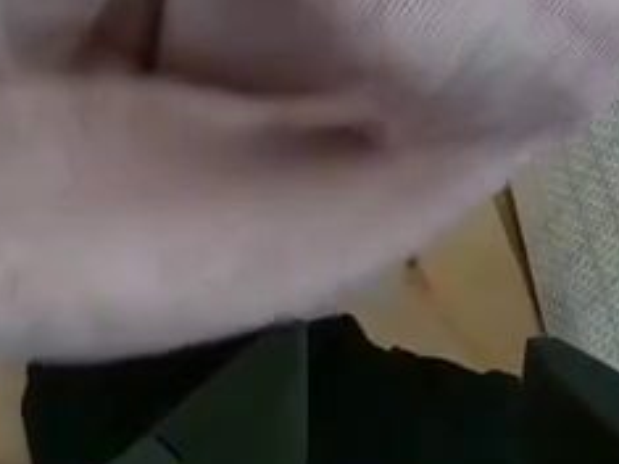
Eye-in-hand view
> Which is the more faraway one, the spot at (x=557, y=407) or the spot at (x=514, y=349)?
spot at (x=514, y=349)
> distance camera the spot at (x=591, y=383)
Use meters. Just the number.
0.088
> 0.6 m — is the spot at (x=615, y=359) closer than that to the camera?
yes
